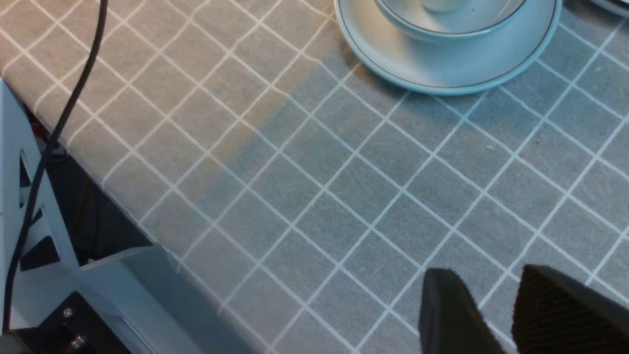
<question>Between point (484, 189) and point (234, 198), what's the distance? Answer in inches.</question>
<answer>7.7 in</answer>
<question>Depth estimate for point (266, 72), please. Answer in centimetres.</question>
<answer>38.1 cm</answer>
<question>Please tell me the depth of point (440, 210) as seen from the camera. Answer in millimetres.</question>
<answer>346 mm</answer>
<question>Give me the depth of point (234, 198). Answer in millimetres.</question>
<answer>357 mm</answer>
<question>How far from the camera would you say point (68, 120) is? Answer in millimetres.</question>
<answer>382 mm</answer>
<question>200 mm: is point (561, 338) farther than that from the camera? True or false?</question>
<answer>false</answer>
